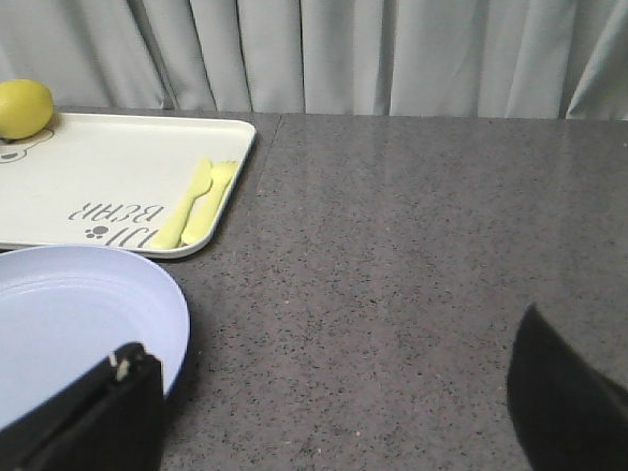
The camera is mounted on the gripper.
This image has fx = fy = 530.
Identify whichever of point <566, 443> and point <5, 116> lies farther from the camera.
Point <5, 116>.
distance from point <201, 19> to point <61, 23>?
17.7 centimetres.
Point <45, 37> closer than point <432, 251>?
No.
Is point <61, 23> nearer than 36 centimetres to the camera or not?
No.
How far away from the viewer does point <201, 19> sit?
64.8 centimetres.
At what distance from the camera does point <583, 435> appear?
8.5 centimetres.
